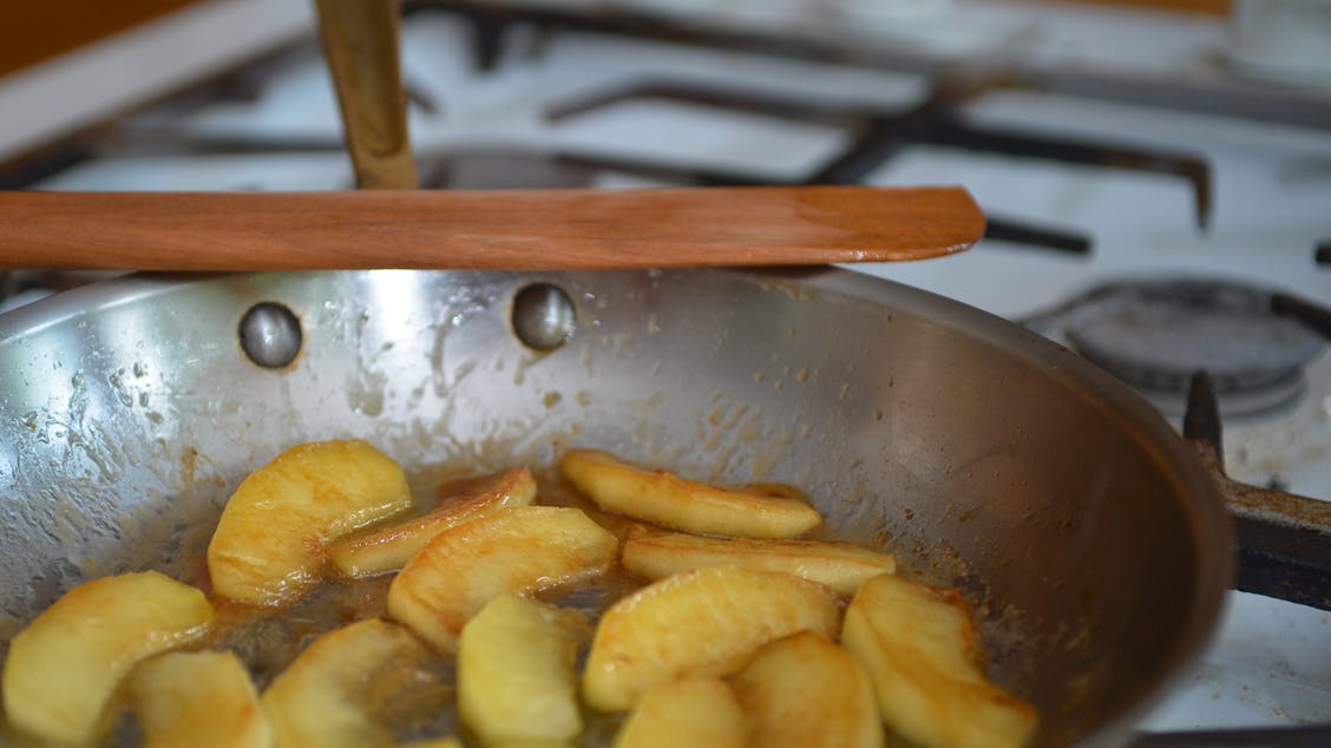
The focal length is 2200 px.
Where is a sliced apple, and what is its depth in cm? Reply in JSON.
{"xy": [756, 556], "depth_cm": 43.5}
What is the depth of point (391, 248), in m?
0.454
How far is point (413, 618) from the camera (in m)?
0.427
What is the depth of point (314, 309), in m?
0.489
